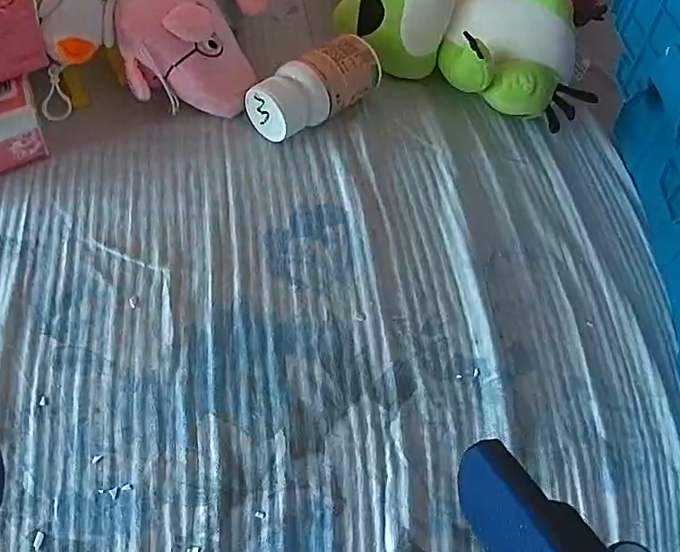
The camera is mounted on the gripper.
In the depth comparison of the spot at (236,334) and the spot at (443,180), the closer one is the spot at (236,334).
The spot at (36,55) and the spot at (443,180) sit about 0.309 m from each other.
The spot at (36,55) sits 0.319 m from the camera.
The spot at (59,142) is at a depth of 0.369 m.
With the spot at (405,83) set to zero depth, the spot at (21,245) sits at -0.135 m.
